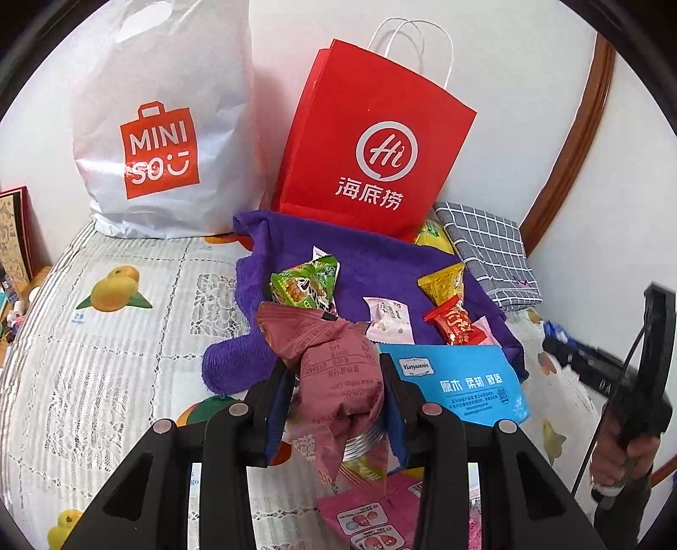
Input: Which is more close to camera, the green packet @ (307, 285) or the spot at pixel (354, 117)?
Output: That's the green packet @ (307, 285).
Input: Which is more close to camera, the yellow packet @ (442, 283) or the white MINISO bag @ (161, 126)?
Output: That's the white MINISO bag.
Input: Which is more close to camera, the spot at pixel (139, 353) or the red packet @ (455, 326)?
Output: That's the spot at pixel (139, 353).
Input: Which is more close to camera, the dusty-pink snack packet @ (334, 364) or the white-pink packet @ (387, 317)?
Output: That's the dusty-pink snack packet.
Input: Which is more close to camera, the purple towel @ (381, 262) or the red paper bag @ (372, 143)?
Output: That's the red paper bag.
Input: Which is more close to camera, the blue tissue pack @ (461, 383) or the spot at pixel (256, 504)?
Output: That's the spot at pixel (256, 504).
